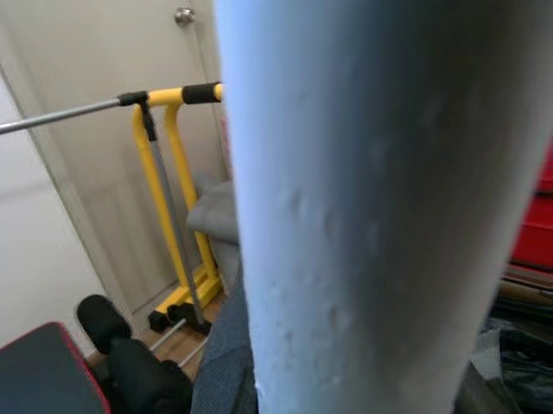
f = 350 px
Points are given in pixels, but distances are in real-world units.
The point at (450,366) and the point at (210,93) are 0.794 metres apart.
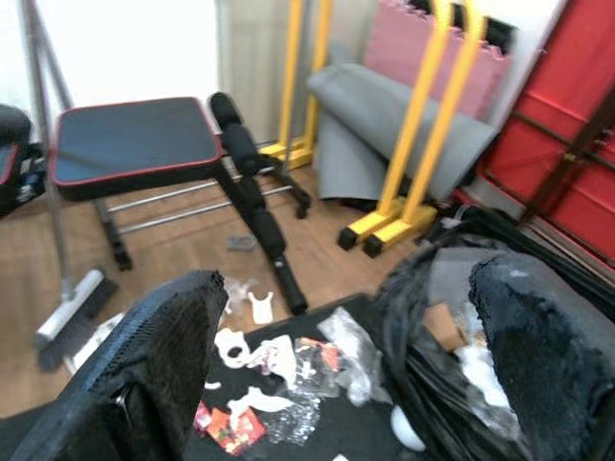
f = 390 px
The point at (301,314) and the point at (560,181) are 0.746 metres apart.
